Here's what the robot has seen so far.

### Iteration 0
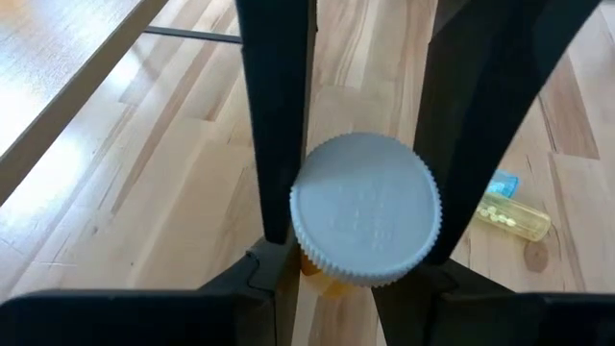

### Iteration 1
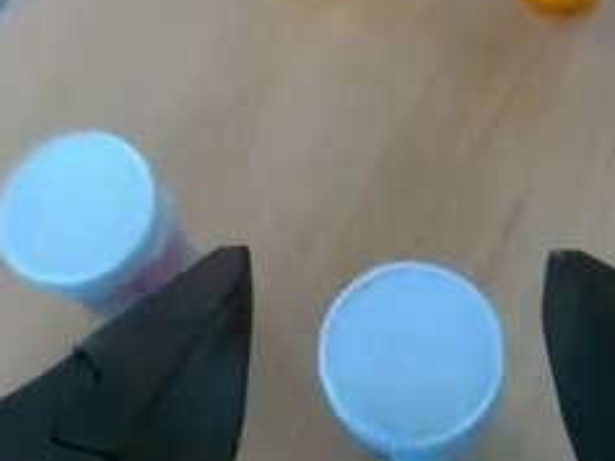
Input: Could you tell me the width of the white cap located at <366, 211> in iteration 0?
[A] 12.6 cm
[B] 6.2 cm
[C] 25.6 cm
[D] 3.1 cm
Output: D
